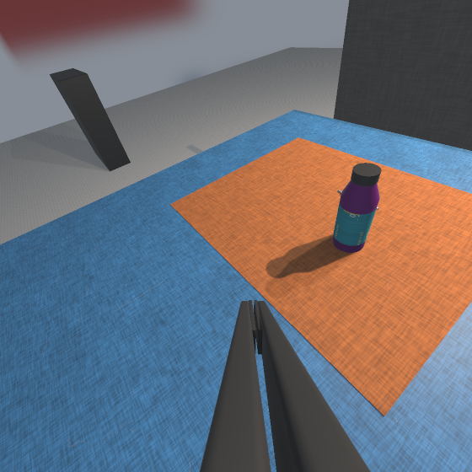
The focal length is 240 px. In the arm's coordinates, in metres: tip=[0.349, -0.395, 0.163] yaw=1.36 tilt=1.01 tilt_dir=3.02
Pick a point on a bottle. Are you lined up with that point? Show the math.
Bottle: pixel (356, 208)
Going straight down, the gripper lands at: (267, 384)
Offset right in the image ≈ 0.128 m
Offset up in the image ≈ 0.165 m
Image right, in the arm's axes = (cos(yaw), sin(yaw)) = (cos(1.36), sin(1.36)) = (0.209, 0.978)
Image up, in the arm's axes = (-sin(yaw), cos(yaw)) = (-0.978, 0.209)
Move = offset right × image right + offset up × image up = 0.128 × (0.209, 0.978) + 0.165 × (-0.978, 0.209) = (-0.135, 0.160) m
New position = tip + move = (0.349, -0.395) + (-0.135, 0.160) = (0.214, -0.235) m
Length of the move = √((-0.135)² + 0.160²) = 0.209 m
Lined up (within 0.02 m)? 0.209 ≥ 0.02, so no
